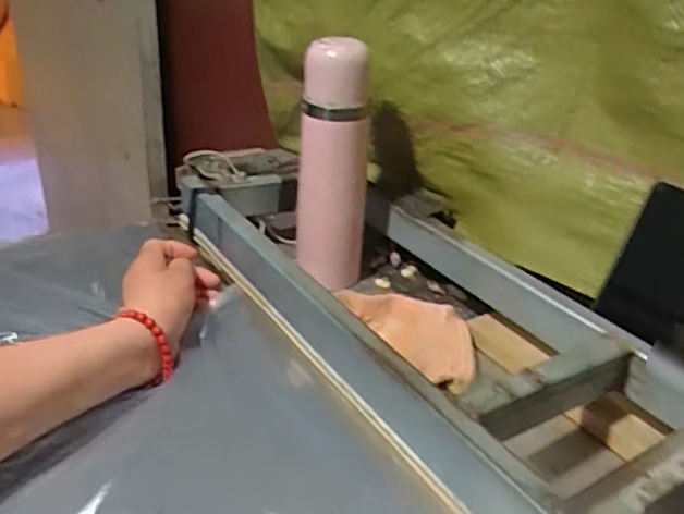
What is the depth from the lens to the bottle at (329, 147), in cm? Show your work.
Opposite edges: (339, 36), (328, 289)
Actual size across the view: about 25.7 cm
Size in the image = sqrt((339 - 328)^2 + (289 - 36)^2) = 253 px
Focal length: about 630 px
Depth = focal length * actual size / size in the image = 630 * 25.7 / 253 = 64.0 cm
